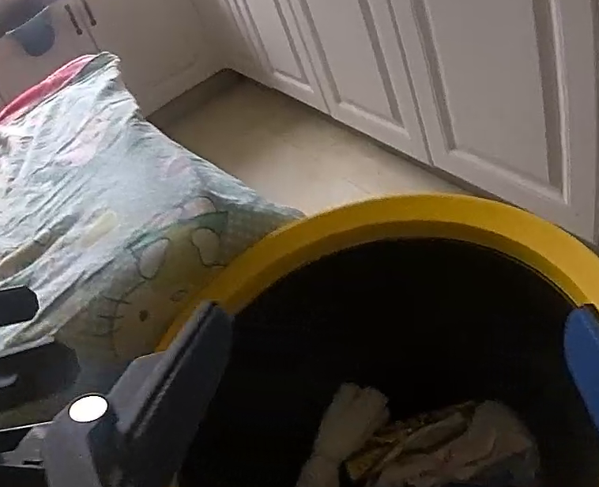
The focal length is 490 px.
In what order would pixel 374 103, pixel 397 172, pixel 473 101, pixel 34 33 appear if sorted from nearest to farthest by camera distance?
pixel 473 101 < pixel 374 103 < pixel 397 172 < pixel 34 33

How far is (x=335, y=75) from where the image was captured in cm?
109.8

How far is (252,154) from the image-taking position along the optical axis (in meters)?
1.48

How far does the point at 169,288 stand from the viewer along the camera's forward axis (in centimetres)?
29.0

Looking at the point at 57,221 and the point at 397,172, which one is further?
the point at 397,172

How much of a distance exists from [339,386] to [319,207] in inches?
32.46

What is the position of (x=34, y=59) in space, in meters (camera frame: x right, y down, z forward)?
(-1.006, -0.614, 1.494)

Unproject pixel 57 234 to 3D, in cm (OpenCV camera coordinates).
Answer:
(-19.1, -0.2, 34.6)

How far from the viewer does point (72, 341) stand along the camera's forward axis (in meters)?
0.27

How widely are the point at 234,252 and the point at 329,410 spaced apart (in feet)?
0.52

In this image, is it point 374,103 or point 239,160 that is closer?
point 374,103

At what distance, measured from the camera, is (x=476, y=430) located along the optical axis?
13.78 inches

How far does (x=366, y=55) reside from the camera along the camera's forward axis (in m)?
0.92

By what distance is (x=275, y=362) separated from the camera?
33.7 cm

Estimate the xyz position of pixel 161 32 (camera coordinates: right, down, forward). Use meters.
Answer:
(-0.559, -0.775, 1.684)

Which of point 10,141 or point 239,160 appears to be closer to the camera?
point 10,141

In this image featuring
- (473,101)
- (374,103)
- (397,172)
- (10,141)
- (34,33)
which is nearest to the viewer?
(10,141)

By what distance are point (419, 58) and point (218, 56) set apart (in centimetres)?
127.4

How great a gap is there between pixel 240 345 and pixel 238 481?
9.3 cm

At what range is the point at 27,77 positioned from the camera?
1510mm

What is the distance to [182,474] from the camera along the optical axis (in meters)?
0.25

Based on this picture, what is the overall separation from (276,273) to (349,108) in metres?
0.91

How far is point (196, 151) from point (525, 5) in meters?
1.30
